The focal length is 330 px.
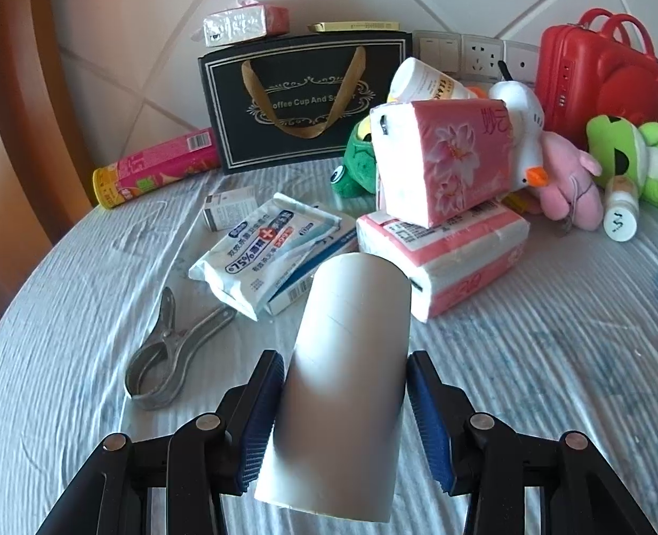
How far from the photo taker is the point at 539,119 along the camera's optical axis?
249 mm

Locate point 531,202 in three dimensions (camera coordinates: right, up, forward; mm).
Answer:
(223, 74, 310)

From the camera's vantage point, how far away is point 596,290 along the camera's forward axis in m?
0.23

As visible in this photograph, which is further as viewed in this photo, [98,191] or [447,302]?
[98,191]

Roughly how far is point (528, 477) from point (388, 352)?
65 millimetres

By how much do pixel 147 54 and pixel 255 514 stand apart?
25.19 inches

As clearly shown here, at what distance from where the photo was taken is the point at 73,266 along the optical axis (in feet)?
1.11

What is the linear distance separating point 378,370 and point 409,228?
14.9cm

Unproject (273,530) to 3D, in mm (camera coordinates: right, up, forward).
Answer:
(-33, -145, 138)

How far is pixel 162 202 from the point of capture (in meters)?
0.42

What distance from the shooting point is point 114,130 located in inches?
19.83

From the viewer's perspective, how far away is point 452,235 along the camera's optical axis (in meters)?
0.22

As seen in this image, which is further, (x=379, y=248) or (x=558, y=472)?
(x=379, y=248)

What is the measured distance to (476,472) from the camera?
6.0 centimetres

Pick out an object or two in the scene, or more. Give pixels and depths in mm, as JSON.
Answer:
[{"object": "wipes pack", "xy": [273, 249], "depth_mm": 260}, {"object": "metal clamp", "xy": [166, 351], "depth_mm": 215}, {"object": "white cardboard tube", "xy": [352, 362], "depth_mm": 105}, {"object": "pink can", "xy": [155, 170], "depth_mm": 420}]

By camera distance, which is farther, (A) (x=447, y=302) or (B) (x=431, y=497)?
(A) (x=447, y=302)

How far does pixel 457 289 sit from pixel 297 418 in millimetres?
168

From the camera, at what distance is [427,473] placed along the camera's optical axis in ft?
0.51
